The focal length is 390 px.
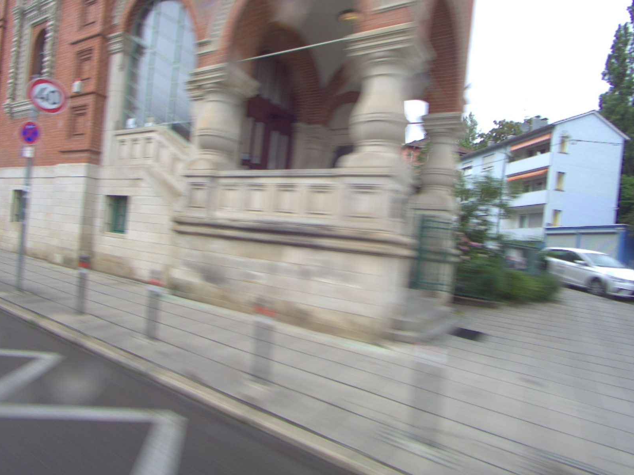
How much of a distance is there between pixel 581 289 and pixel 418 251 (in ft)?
33.7

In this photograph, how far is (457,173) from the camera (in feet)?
30.1

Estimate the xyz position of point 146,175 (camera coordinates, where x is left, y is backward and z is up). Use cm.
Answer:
(401, -911, 141)

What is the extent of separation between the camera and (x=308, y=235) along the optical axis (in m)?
6.30

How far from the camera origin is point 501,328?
7.89 meters

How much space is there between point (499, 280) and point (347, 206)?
581 centimetres

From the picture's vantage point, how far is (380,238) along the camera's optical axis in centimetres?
560

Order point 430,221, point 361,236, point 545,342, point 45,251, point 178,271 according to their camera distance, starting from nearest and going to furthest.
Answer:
point 361,236 → point 545,342 → point 178,271 → point 430,221 → point 45,251

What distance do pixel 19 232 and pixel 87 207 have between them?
12.5 feet

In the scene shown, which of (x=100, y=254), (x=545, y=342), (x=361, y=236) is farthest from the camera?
(x=100, y=254)

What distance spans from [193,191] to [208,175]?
60cm

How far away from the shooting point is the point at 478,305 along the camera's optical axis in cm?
1009

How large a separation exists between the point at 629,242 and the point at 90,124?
93.4ft

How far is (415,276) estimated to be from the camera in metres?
8.43

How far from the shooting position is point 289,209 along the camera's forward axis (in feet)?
22.1

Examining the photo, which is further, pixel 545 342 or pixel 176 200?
pixel 176 200

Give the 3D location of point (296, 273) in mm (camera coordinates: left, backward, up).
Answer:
(347, -6412, -576)

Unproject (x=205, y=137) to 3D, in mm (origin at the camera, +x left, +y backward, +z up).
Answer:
(2232, -7807, 1924)

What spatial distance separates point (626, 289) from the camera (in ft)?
41.2

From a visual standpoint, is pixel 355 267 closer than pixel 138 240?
Yes

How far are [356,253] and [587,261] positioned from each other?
11868 mm

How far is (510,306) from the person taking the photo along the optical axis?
10.0 meters

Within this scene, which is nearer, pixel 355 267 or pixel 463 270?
pixel 355 267
